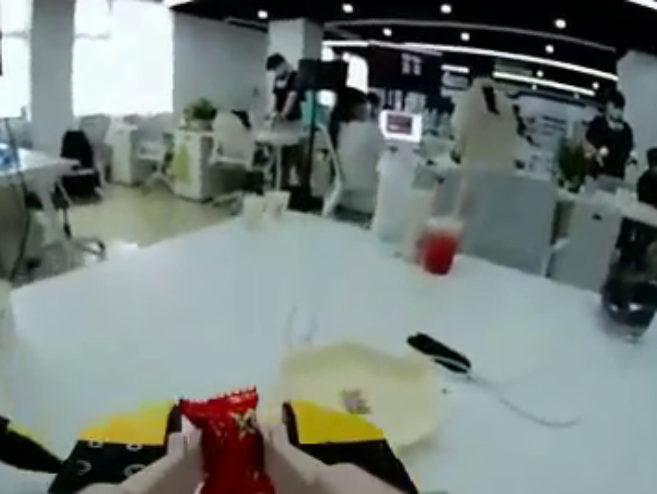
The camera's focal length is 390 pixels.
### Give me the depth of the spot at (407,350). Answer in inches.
Approximately 24.3 inches.

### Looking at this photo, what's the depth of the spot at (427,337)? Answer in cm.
It's roughly 63.0 centimeters from the lens.

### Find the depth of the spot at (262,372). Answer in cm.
It's 52.3 centimeters away.

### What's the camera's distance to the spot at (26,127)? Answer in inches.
Roughly 139.4 inches from the viewpoint.

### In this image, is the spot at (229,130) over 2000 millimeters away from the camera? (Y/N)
Y

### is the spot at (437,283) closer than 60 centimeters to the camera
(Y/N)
N

